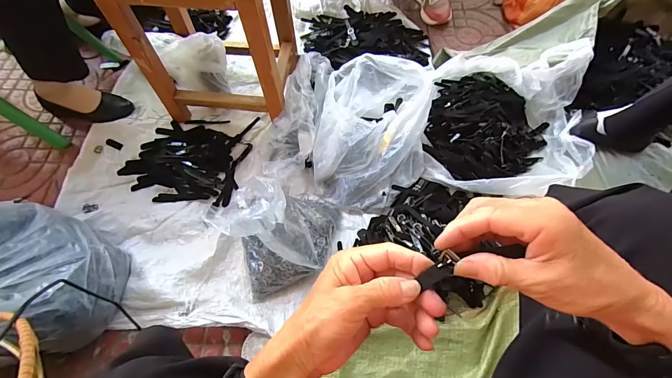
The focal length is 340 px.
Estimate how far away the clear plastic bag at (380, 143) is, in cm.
79.9
